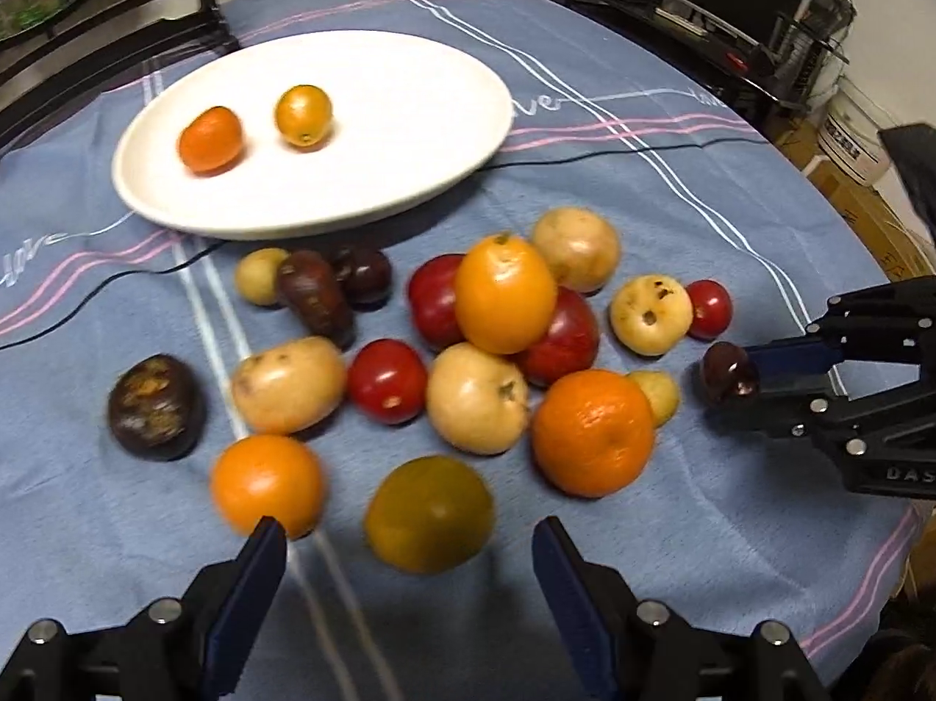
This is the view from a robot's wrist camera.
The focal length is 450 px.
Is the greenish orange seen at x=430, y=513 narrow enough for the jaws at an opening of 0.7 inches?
no
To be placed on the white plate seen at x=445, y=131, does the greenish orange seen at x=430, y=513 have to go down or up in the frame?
up
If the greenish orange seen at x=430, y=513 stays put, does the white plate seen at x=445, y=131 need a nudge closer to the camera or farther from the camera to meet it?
closer
